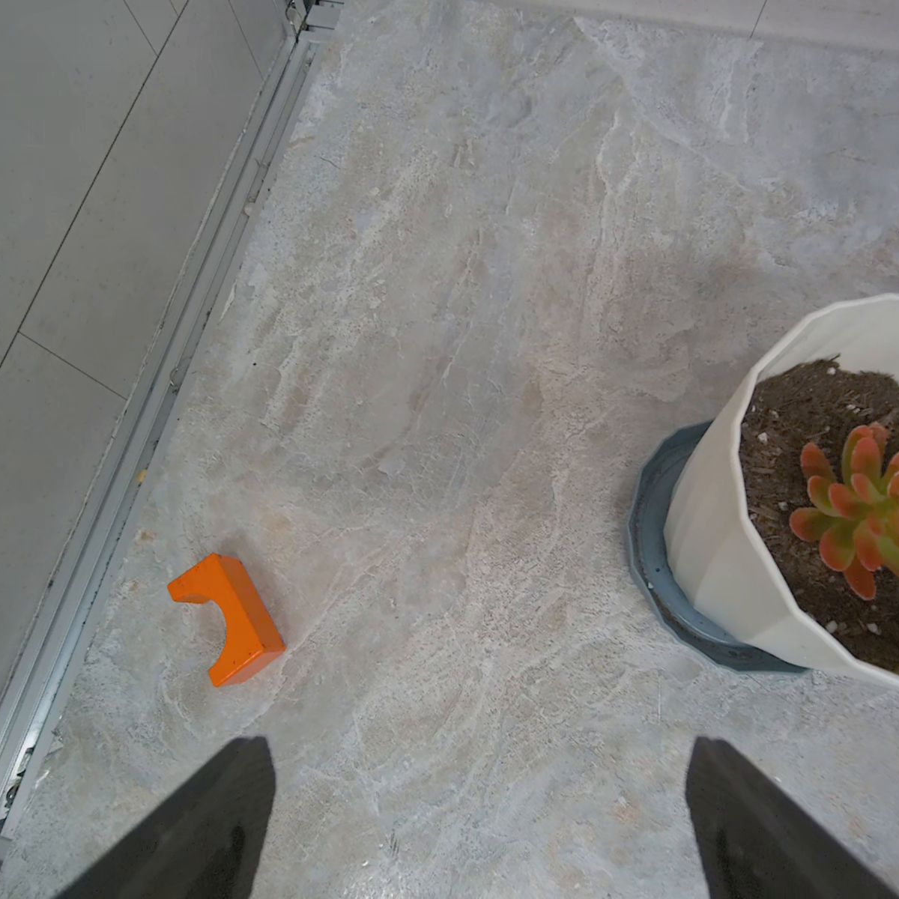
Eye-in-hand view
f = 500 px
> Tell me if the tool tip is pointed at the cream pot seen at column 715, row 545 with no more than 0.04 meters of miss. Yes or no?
No
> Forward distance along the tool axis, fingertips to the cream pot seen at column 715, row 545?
100 millimeters
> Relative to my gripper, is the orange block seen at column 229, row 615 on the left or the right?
Left
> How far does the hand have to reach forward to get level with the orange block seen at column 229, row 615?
142 millimeters
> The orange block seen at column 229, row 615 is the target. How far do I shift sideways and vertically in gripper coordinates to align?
132 millimeters to the left, then 94 millimeters down
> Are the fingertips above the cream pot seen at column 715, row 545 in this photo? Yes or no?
No
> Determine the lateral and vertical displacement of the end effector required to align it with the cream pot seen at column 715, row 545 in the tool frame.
91 millimeters to the right, then 24 millimeters down
